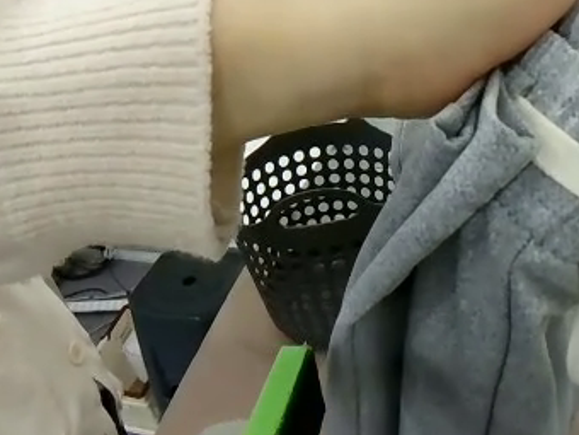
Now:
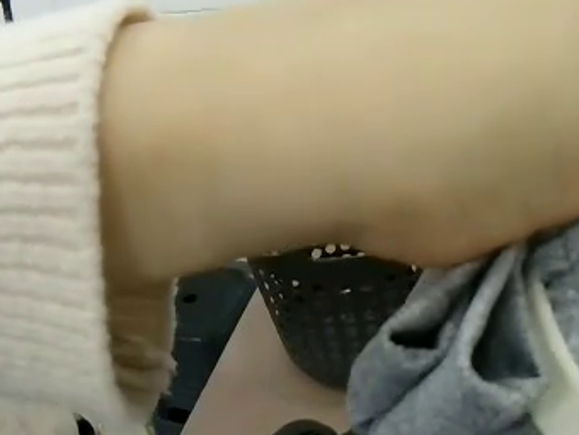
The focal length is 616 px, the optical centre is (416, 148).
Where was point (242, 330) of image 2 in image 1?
[233, 300]
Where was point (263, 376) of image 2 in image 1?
[250, 340]
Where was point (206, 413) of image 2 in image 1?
[199, 374]
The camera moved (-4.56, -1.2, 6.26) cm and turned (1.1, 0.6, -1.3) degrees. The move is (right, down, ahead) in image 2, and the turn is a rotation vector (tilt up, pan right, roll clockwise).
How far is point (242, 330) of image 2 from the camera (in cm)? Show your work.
In image 1: (233, 300)
Lens distortion: too large to triangulate
Depth by eye ≈ 73.4 cm
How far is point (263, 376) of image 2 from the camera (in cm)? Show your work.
In image 1: (250, 340)
Lens distortion: too large to triangulate
Depth by eye ≈ 66.8 cm
